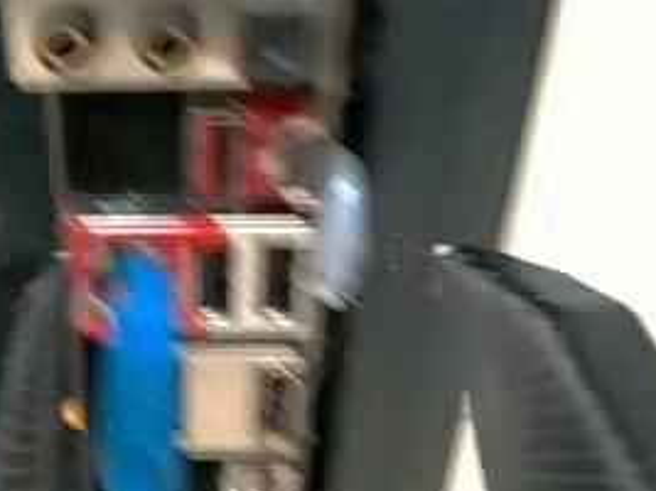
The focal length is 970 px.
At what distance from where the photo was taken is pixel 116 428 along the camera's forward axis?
121 mm

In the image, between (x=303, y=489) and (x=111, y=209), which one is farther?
(x=303, y=489)

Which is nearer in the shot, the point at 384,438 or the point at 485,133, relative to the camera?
the point at 485,133

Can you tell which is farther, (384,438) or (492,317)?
(384,438)

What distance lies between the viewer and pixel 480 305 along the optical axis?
9.3 centimetres

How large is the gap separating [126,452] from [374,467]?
0.06 metres

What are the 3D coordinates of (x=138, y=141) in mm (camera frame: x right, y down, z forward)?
(-24, -13, 123)

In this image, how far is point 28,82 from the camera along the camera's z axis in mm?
111

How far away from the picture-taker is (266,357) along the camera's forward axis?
147 millimetres

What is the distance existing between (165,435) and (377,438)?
0.05 m

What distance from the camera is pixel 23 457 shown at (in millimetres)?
71

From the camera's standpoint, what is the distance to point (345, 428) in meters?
0.16

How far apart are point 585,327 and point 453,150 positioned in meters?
0.05

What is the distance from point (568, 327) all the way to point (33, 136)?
0.229 feet

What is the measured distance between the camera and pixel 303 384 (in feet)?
0.50

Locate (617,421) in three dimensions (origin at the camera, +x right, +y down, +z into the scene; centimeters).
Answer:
(2.0, 1.2, 7.2)

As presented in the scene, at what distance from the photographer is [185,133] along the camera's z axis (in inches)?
4.85

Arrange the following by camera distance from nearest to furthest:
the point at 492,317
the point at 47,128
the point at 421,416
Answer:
the point at 492,317
the point at 47,128
the point at 421,416

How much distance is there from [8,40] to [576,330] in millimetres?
69

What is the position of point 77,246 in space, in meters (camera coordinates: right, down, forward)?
(-0.034, 0.000, 0.128)

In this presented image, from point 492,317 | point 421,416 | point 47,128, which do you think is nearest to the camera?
point 492,317

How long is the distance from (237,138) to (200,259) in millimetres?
19

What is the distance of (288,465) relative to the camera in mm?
161
